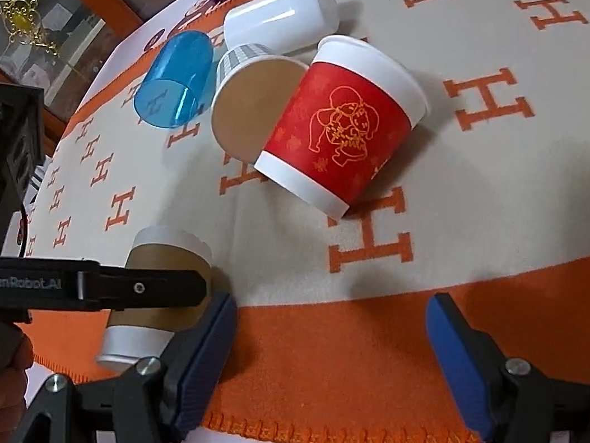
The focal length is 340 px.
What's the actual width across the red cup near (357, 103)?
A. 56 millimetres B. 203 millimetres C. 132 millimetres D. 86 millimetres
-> A
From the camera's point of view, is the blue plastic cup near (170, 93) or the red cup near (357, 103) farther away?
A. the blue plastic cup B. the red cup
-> A
